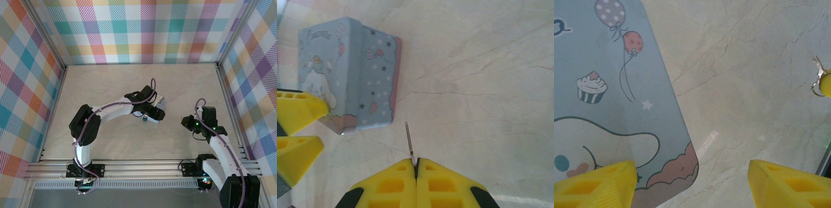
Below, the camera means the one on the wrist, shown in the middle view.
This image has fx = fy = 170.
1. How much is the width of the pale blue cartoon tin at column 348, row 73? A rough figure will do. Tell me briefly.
Close to 120 mm.
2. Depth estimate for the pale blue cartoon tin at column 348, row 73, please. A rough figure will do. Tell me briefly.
Maybe 180 mm.
